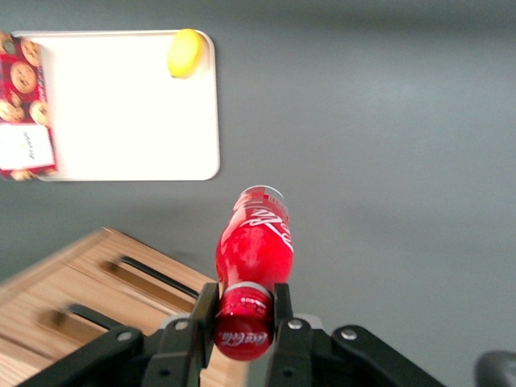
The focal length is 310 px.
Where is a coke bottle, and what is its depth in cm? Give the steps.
Pixel: (254, 246)
Edges: (215, 263), (285, 282)
Apparent size = √((285 − 215)² + (282 − 263)²) = 73 px
True size ≈ 4.0 cm
Depth = focal length × true size ÷ apparent size = 310 × 4.0 ÷ 73 = 17.0 cm
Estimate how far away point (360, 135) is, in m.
0.58
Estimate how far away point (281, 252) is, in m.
0.17
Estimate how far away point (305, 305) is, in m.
0.66
